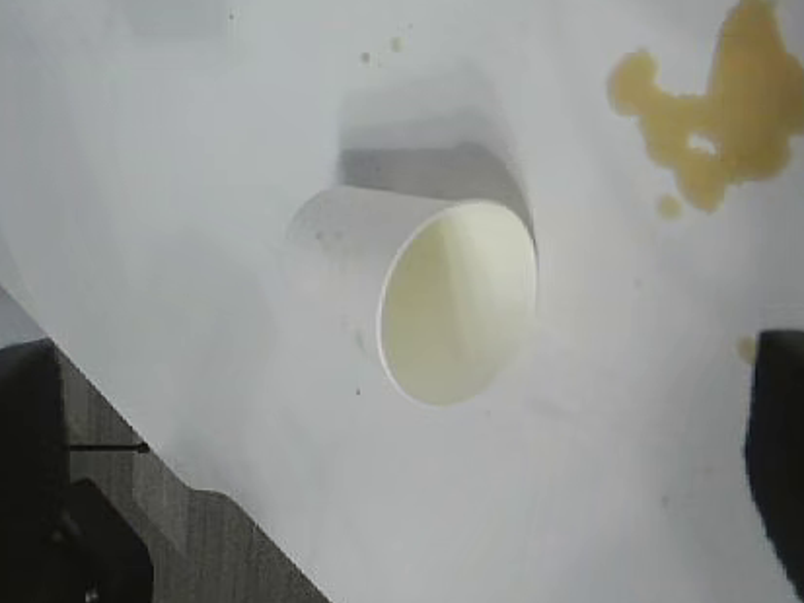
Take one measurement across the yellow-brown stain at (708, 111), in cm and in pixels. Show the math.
True size ≈ 5.4 cm
Opposite edges: (646, 149), (796, 58)
Size in pixels = √((796 − 646)² + (149 − 58)²) = 175 px
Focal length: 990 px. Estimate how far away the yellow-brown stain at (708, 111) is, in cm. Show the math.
Distance = focal length × true size / size in pixels = 990 × 5.4 / 175 = 30.5 cm
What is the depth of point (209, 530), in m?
2.236
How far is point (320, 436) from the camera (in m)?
0.472
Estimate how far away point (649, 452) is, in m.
0.328
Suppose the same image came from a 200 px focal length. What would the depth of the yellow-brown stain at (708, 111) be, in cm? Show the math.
Distance = focal length × true size / size in pixels = 200 × 5.4 / 175 = 6.2 cm
